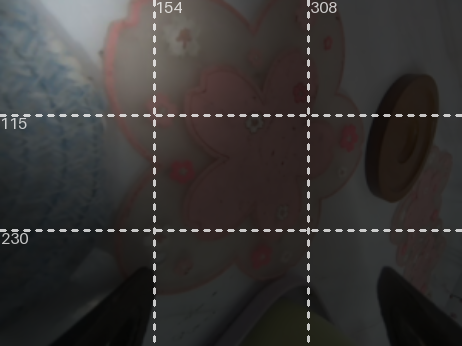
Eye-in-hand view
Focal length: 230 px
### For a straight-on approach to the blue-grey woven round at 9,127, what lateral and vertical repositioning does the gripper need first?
The sideways and vertical offset from the gripper's axis to the blue-grey woven round at 9,127 is 6.8 centimetres left and 6.5 centimetres up.

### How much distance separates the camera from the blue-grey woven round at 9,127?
The blue-grey woven round at 9,127 lies at roughly 6.2 centimetres from the camera.

